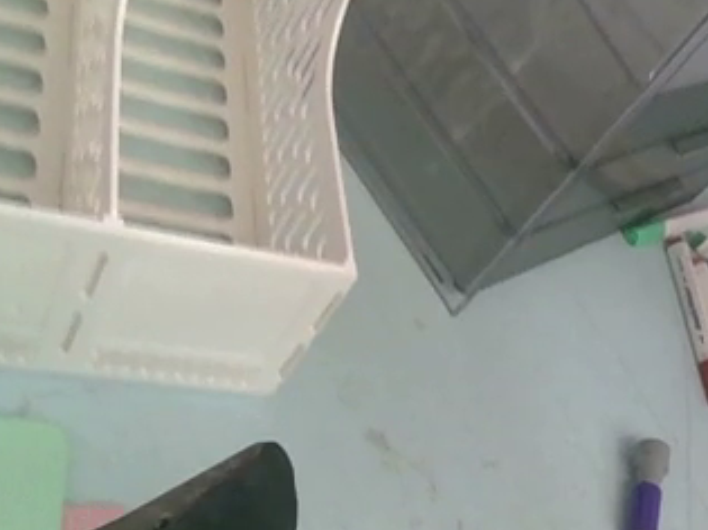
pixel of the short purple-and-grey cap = [648, 490]
